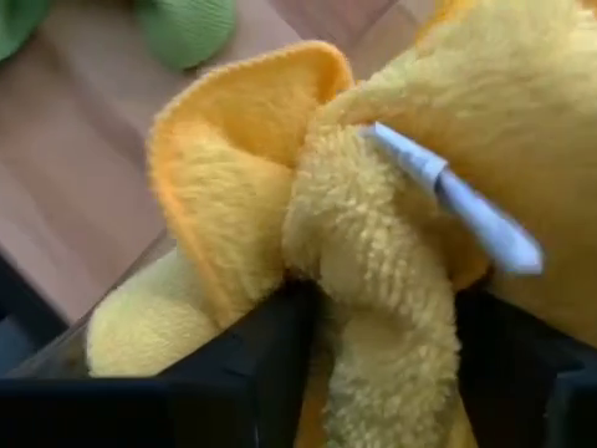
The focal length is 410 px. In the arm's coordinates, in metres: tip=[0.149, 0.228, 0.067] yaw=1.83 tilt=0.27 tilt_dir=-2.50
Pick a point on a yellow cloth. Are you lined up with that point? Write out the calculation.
Yellow cloth: at (460, 162)
Where the gripper would land: (382, 294)
Offset right in the picture ≈ 0.015 m
Offset up in the picture ≈ 0.034 m
Picture right, in the arm's axes = (cos(yaw), sin(yaw)) = (cos(1.83), sin(1.83)) = (-0.256, 0.967)
Picture up, in the arm's axes = (-sin(yaw), cos(yaw)) = (-0.967, -0.256)
Move = offset right × picture right + offset up × picture up = 0.015 × (-0.256, 0.967) + 0.034 × (-0.967, -0.256) = (-0.037, 0.006) m
Target = tip + move = (0.149, 0.228) + (-0.037, 0.006) = (0.112, 0.234) m
Distance to move = √((-0.037)² + 0.006²) = 0.037 m
Lined up (within 0.02 m)? 0.037 ≥ 0.02, so no
